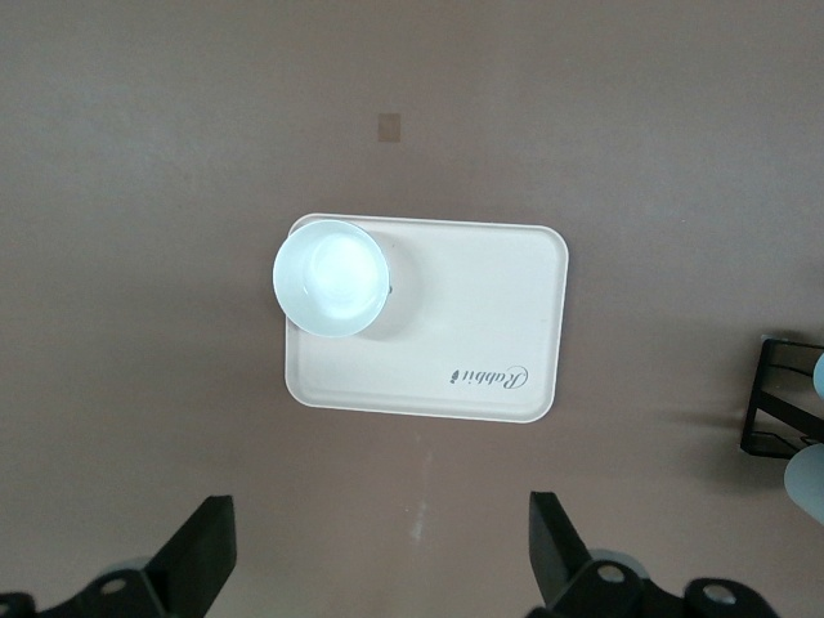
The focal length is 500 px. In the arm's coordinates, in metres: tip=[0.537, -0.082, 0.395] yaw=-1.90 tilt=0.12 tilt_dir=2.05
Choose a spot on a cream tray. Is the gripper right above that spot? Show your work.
Cream tray: at (515, 322)
Where the gripper would land: (436, 307)
Error right in the picture ≈ 0.088 m
Error up in the picture ≈ -0.017 m
Picture right, in the arm's axes = (cos(yaw), sin(yaw)) = (cos(-1.90), sin(-1.90)) = (-0.323, -0.946)
Picture up, in the arm's axes = (-sin(yaw), cos(yaw)) = (0.946, -0.323)
Move = error right × picture right + error up × picture up = 0.088 × (-0.323, -0.946) + (-0.017) × (0.946, -0.323) = (-0.045, -0.078) m
Target = tip + move = (0.537, -0.082) + (-0.045, -0.078) = (0.492, -0.160) m
Length of the move = √((-0.045)² + (-0.078)²) = 0.090 m
Lined up (within 0.02 m)? 0.090 ≥ 0.02, so no
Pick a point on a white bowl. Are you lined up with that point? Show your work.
White bowl: at (330, 277)
Where the gripper would land: (436, 307)
Error right in the picture ≈ -0.113 m
Error up in the picture ≈ 0.037 m
Picture right, in the arm's axes = (cos(yaw), sin(yaw)) = (cos(-1.90), sin(-1.90)) = (-0.323, -0.946)
Picture up, in the arm's axes = (-sin(yaw), cos(yaw)) = (0.946, -0.323)
Move = error right × picture right + error up × picture up = -0.113 × (-0.323, -0.946) + 0.037 × (0.946, -0.323) = (0.072, 0.095) m
Target = tip + move = (0.537, -0.082) + (0.072, 0.095) = (0.609, 0.013) m
Length of the move = √(0.072² + 0.095²) = 0.119 m
Lined up (within 0.02 m)? 0.119 ≥ 0.02, so no
